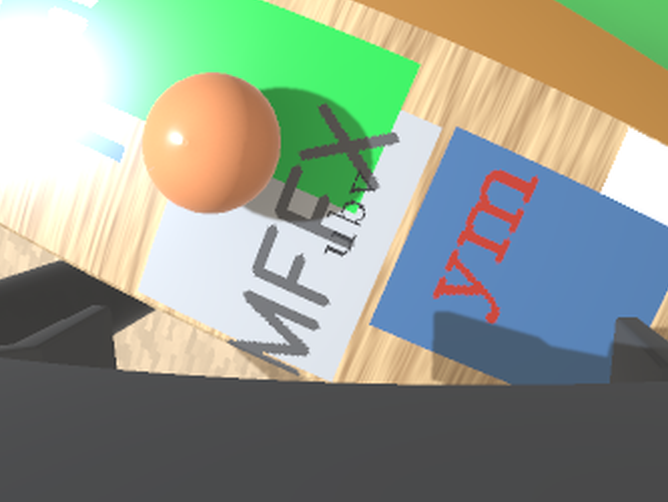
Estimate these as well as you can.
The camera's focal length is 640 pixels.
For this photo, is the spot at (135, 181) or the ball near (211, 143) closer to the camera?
The ball near (211, 143) is the nearer one.
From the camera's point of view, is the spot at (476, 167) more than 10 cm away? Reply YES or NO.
YES
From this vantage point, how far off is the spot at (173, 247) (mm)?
I'd estimate 223 mm.
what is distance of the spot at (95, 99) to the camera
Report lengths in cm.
It's 21.9 cm away.
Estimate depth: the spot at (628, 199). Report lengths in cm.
19.6 cm, roughly.
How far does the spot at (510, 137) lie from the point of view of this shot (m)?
Roughly 0.199 m.
